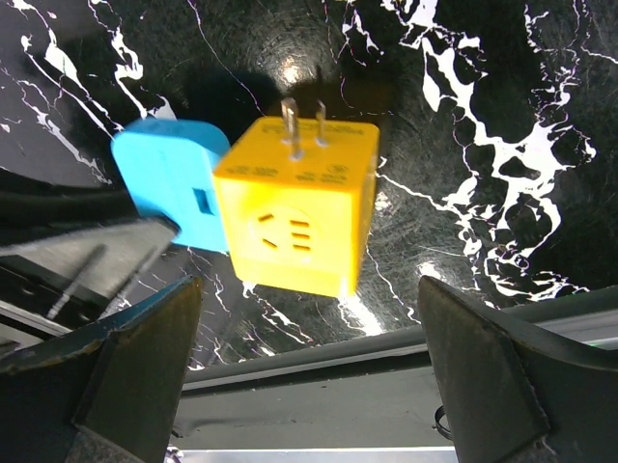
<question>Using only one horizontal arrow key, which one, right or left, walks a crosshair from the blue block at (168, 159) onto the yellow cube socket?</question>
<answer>Right.</answer>
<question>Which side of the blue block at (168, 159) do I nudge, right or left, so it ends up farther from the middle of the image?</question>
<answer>Right.</answer>
